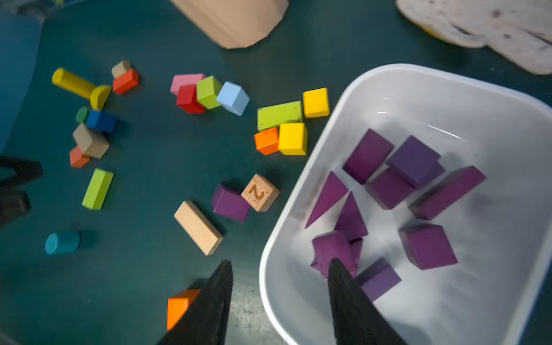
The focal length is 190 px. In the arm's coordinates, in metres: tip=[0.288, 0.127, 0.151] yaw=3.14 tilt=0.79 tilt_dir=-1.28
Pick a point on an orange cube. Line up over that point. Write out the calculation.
Orange cube: pixel (265, 138)
Going straight down, the gripper lands at: (311, 244)
Error right in the picture ≈ -0.048 m
Error up in the picture ≈ 0.116 m
Picture right, in the arm's axes = (cos(yaw), sin(yaw)) = (cos(3.14), sin(3.14)) = (-1.000, 0.002)
Picture up, in the arm's axes = (-sin(yaw), cos(yaw)) = (-0.002, -1.000)
Move = error right · picture right + error up · picture up = -0.048 · (-1.000, 0.002) + 0.116 · (-0.002, -1.000) = (0.048, -0.116) m
Goal = tip + move = (0.288, 0.127) + (0.048, -0.116) = (0.336, 0.011) m
Length of the move = √(0.048² + (-0.116)²) = 0.126 m
Lined up already (within 0.02 m)? 0.126 ≥ 0.02, so no
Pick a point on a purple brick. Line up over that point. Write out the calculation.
Purple brick: pixel (371, 152)
Going straight down, the gripper lands at: (311, 244)
Error right in the picture ≈ 0.069 m
Error up in the picture ≈ 0.087 m
Picture right, in the arm's axes = (cos(yaw), sin(yaw)) = (cos(3.14), sin(3.14)) = (-1.000, 0.002)
Picture up, in the arm's axes = (-sin(yaw), cos(yaw)) = (-0.002, -1.000)
Move = error right · picture right + error up · picture up = 0.069 · (-1.000, 0.002) + 0.087 · (-0.002, -1.000) = (-0.069, -0.087) m
Goal = tip + move = (0.288, 0.127) + (-0.069, -0.087) = (0.219, 0.040) m
Length of the move = √((-0.069)² + (-0.087)²) = 0.111 m
Lined up already (within 0.02 m)? 0.111 ≥ 0.02, so no
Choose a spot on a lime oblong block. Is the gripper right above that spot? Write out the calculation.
Lime oblong block: pixel (95, 197)
Going straight down, the gripper lands at: (311, 244)
Error right in the picture ≈ -0.362 m
Error up in the picture ≈ 0.058 m
Picture right, in the arm's axes = (cos(yaw), sin(yaw)) = (cos(3.14), sin(3.14)) = (-1.000, 0.002)
Picture up, in the arm's axes = (-sin(yaw), cos(yaw)) = (-0.002, -1.000)
Move = error right · picture right + error up · picture up = -0.362 · (-1.000, 0.002) + 0.058 · (-0.002, -1.000) = (0.362, -0.059) m
Goal = tip + move = (0.288, 0.127) + (0.362, -0.059) = (0.650, 0.068) m
Length of the move = √(0.362² + (-0.059)²) = 0.367 m
Lined up (within 0.02 m)? 0.367 ≥ 0.02, so no
